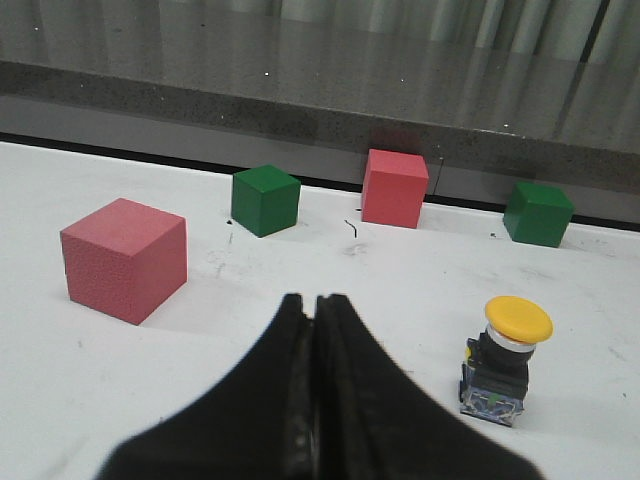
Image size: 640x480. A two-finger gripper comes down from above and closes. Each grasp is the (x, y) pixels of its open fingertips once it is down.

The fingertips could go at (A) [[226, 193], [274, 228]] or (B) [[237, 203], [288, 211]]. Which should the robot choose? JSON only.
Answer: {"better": "A", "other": "too_narrow"}

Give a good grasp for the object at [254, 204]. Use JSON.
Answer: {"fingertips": [[221, 207], [306, 206]]}

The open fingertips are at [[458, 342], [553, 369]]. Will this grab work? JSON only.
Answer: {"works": true}

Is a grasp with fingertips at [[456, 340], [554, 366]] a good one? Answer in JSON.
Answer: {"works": true}

